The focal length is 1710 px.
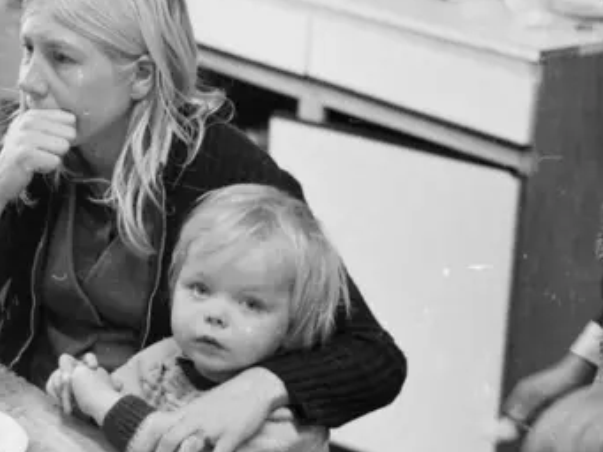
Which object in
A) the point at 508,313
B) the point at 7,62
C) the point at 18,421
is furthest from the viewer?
the point at 7,62

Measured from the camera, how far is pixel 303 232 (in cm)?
179

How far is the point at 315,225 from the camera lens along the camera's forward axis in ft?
5.98

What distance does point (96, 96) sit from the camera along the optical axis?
1.86 meters

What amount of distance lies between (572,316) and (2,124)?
4.56 ft

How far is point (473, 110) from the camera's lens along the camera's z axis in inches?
115

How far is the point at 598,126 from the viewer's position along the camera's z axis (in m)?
2.94

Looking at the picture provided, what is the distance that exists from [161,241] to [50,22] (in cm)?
27

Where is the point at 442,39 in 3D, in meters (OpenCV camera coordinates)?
(0.24, -0.32, 2.94)

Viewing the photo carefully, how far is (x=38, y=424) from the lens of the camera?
1726 mm

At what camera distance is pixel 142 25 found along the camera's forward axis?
1.88 meters

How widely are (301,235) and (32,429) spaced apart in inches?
13.5

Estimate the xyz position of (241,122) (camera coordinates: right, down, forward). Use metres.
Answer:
(-0.12, -0.21, 3.40)

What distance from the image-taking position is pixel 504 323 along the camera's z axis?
299 centimetres

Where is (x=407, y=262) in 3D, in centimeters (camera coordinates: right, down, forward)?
(19, 7, 308)

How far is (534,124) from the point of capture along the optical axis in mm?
2847

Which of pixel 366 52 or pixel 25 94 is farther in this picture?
pixel 366 52

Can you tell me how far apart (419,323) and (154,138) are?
128 cm

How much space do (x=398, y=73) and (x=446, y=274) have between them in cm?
37

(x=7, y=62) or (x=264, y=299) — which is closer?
(x=264, y=299)

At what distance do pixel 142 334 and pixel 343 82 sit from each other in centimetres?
127

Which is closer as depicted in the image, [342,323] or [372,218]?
[342,323]

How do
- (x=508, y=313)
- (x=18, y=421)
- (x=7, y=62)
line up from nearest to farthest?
1. (x=18, y=421)
2. (x=508, y=313)
3. (x=7, y=62)
